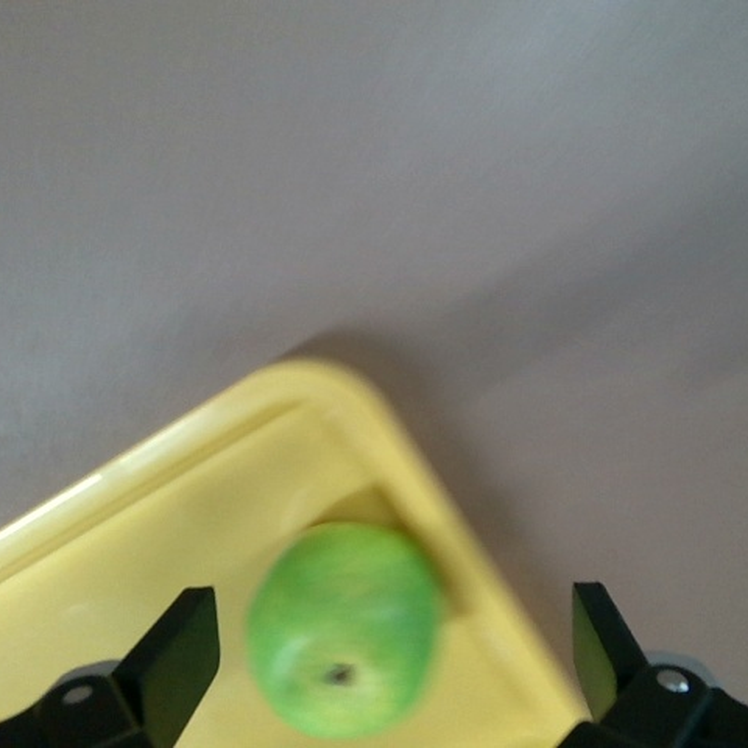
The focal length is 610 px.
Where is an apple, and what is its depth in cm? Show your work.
Pixel: (346, 630)
Opposite edges: (249, 615), (436, 646)
Size in the image = sqrt((436 - 249)**2 + (646 - 615)**2) = 190 px
Real size ~ 7.5 cm
Distance = focal length * real size / size in the image = 610 * 7.5 / 190 = 24.1 cm
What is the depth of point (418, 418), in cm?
25.4
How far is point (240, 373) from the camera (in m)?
0.245
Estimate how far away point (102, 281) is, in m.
0.234
